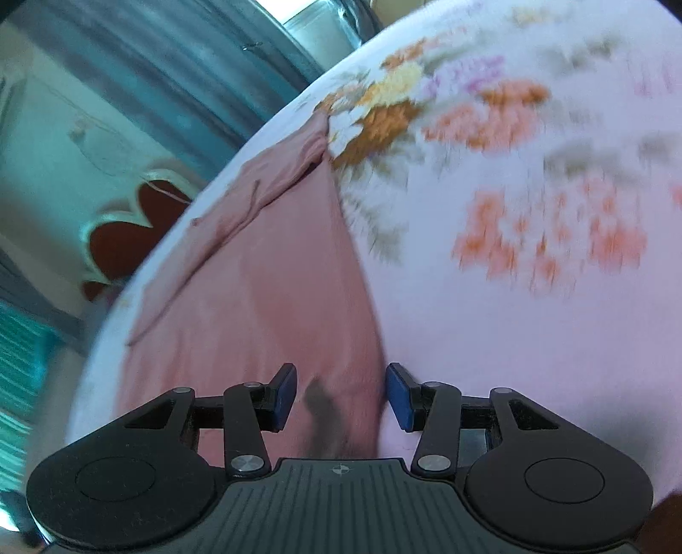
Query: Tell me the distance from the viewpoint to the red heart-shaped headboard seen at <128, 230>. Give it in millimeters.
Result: 1612 mm
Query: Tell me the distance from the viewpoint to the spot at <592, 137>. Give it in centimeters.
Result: 13.1 cm
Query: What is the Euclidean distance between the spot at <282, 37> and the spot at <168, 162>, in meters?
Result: 0.898 m
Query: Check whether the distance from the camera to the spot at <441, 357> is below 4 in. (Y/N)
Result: N
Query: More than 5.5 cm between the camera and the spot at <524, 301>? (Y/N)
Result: Y
